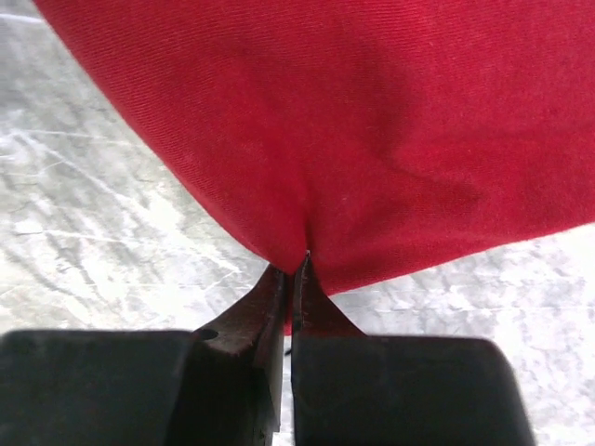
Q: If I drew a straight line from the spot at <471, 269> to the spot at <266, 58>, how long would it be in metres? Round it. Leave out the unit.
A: 0.12
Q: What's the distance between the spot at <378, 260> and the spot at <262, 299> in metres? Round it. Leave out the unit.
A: 0.06
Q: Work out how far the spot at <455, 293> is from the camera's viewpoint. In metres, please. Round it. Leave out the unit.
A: 0.16
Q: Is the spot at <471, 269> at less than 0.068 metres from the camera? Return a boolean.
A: False
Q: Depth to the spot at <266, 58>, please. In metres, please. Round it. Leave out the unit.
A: 0.11
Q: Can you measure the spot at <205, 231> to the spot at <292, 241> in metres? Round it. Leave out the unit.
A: 0.04
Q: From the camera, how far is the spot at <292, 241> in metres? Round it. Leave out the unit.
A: 0.14
